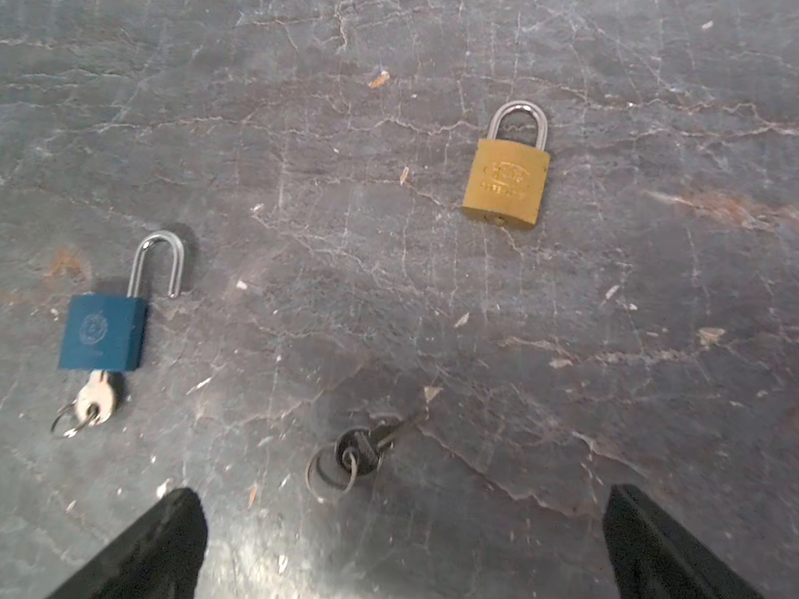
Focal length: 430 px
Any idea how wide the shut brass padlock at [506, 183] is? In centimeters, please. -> About 2.4 cm across.
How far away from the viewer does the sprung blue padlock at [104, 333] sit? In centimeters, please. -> 14.9 cm, roughly.
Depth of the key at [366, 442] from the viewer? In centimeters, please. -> Estimated at 14.0 cm.
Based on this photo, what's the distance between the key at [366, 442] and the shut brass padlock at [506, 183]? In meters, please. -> Roughly 0.092 m in a straight line.
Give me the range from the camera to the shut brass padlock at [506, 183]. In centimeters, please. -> About 14.2 cm from the camera.
